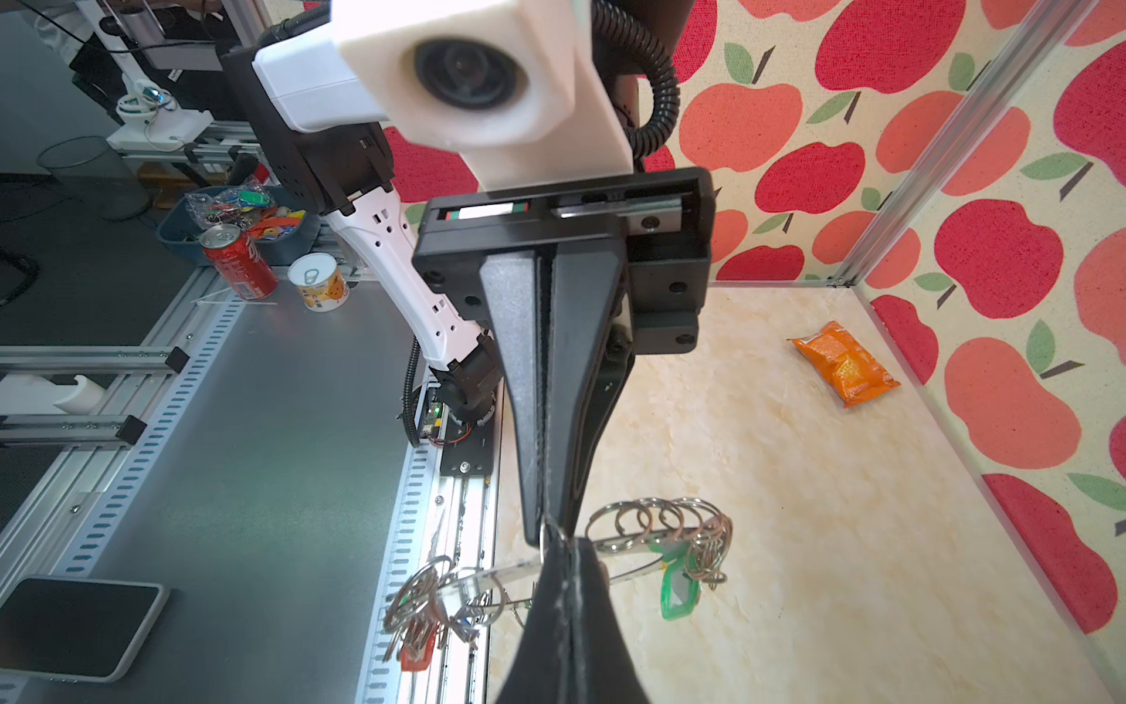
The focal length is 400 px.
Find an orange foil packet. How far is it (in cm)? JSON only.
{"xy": [842, 360], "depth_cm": 64.3}
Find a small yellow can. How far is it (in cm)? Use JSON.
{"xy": [314, 274], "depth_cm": 66.7}
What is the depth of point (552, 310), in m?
0.119
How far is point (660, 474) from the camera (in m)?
0.565
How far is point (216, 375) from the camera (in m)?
0.613
